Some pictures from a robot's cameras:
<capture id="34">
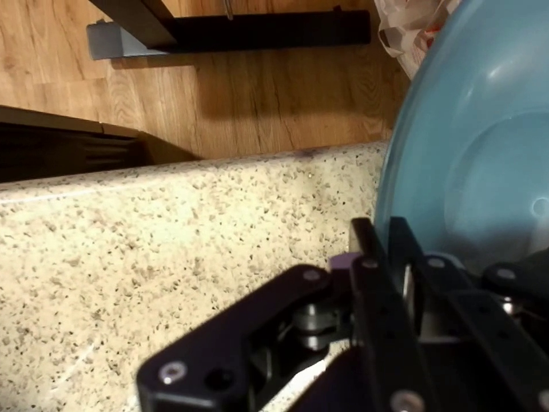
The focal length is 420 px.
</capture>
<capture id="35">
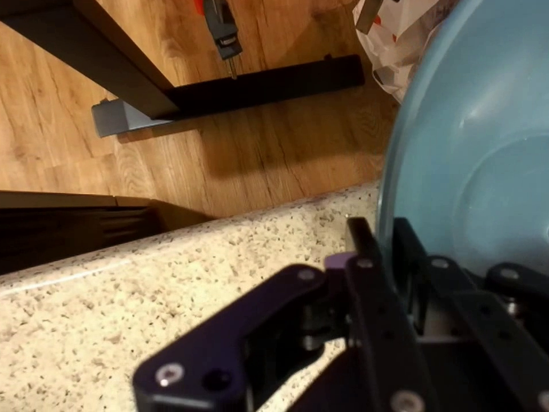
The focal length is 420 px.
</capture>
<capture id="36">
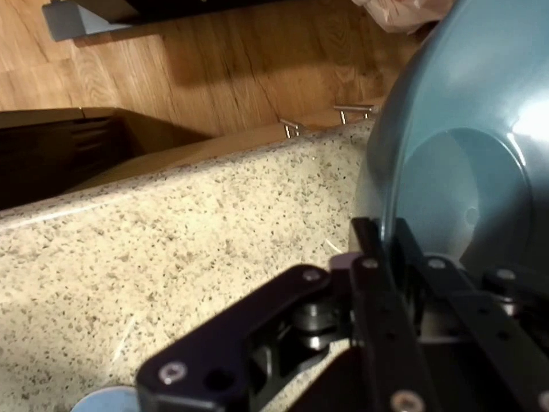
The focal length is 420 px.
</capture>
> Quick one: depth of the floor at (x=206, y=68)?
Approximately 1092 mm.
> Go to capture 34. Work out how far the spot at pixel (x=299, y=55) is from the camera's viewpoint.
About 1071 mm.
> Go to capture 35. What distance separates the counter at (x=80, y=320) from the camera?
Somewhere near 271 mm.
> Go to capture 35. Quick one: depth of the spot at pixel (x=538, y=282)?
It's 110 mm away.
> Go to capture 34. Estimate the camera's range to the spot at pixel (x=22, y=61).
It's roughly 1077 mm from the lens.
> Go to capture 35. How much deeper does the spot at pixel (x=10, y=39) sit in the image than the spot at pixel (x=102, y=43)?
That's about 553 mm.
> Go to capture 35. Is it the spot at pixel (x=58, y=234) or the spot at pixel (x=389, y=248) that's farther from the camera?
The more distant is the spot at pixel (x=58, y=234).
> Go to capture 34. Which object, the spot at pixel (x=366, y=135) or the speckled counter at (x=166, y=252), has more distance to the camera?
The spot at pixel (x=366, y=135) lies farther out.
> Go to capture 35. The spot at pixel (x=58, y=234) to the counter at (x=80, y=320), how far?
Around 392 mm.
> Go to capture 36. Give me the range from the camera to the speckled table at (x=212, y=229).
334 mm.
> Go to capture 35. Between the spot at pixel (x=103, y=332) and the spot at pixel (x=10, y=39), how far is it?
roughly 1113 mm
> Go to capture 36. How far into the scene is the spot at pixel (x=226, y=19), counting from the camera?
The depth is 1064 mm.
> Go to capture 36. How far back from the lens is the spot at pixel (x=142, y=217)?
Its depth is about 327 mm.
